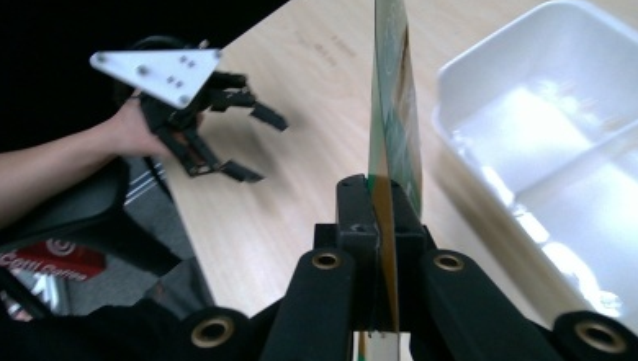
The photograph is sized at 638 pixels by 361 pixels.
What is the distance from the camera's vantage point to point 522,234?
30.3 centimetres

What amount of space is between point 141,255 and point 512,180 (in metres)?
0.559

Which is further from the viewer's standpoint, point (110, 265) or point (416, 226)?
point (110, 265)

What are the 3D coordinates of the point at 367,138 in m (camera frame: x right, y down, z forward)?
(0.054, -0.047, 0.391)

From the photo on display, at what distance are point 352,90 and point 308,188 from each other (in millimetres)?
131

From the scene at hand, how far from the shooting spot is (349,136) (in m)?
0.399

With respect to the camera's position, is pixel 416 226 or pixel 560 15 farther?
pixel 560 15

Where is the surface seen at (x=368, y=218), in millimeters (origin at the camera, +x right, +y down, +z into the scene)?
(12, 9, 86)

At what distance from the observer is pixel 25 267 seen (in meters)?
1.097

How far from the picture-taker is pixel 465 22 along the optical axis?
409mm

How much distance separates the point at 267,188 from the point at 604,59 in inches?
13.22

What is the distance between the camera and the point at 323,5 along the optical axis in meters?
0.496

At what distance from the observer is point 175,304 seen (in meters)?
0.472

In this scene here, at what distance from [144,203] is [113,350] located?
3.369ft

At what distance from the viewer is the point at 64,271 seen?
1.203m

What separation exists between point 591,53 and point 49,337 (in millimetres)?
608

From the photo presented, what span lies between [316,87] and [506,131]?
0.731 ft

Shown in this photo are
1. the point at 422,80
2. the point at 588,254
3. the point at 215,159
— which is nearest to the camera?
the point at 588,254

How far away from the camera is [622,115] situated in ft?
0.954

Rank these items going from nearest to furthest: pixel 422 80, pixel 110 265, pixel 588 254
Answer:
pixel 588 254 < pixel 422 80 < pixel 110 265

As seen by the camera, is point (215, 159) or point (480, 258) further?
point (215, 159)

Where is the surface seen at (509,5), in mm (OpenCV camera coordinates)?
(220, -202, 399)

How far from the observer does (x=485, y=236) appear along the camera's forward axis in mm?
312
